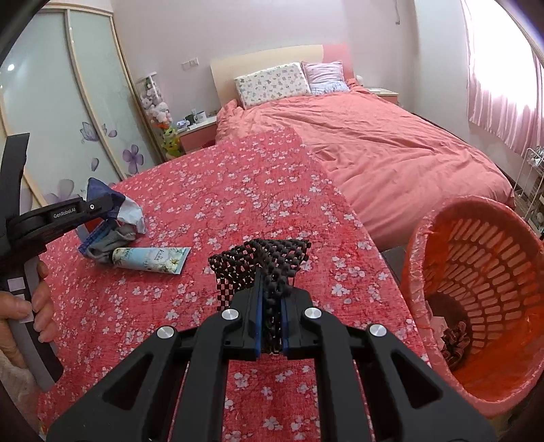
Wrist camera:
Operator: From the camera, how far is the spot at pixel (306, 329) in centimetres? Format: JSON
Robot: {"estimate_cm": 7.2}
Operator: distance camera the grey cloth seen at (114, 238)
Use centimetres. Format: JSON
Robot: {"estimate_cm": 20.8}
Operator: Any idea how far the spot at pixel (398, 205) is from the grey cloth seen at (114, 238) in centimetres? Format: JSON
Robot: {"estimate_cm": 64.6}
Operator: How far off is the orange basket seen at (425, 245) from whoever took this picture in centimetres? Format: JSON
Robot: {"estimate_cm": 16.0}
Operator: Give the depth of the spot at pixel (398, 205) relative to the camera. Use centimetres. Format: JSON
Robot: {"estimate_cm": 52.2}
Operator: For this image, is the camera closer to the spot at pixel (176, 247) or not, when compared with the spot at pixel (216, 72)? Format: JSON
Robot: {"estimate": true}
